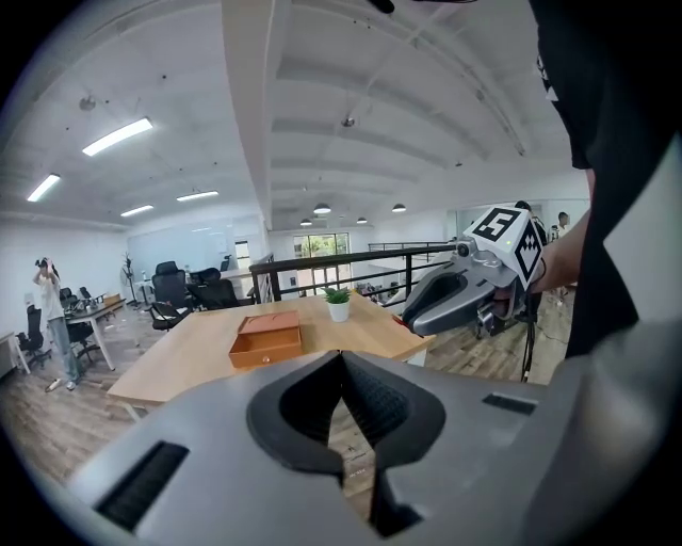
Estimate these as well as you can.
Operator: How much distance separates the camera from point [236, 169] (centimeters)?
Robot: 360.5
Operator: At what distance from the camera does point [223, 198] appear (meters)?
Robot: 4.262
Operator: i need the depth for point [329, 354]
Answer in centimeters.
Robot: 9.6
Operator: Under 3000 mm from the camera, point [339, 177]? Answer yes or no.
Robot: no
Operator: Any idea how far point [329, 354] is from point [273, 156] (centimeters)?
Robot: 518.8
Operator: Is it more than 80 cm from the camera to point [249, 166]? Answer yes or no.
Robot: yes
